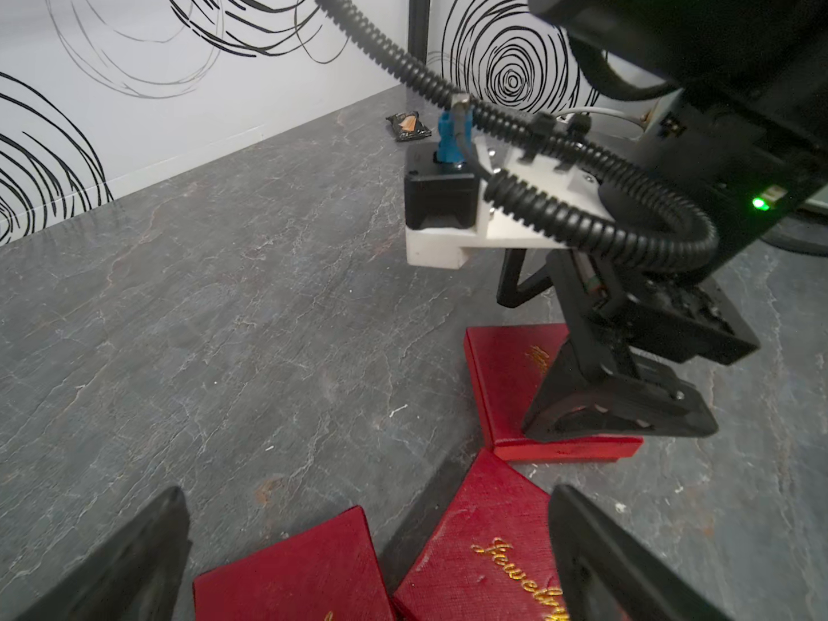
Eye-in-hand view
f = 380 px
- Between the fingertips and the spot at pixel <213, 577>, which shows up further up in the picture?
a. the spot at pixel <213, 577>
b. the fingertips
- b. the fingertips
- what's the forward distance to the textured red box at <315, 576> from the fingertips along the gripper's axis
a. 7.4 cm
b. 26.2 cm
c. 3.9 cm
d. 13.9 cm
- c. 3.9 cm
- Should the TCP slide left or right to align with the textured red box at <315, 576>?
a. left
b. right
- a. left
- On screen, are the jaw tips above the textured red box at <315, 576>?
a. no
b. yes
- b. yes
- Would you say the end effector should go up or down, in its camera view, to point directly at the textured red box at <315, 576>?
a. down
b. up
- a. down
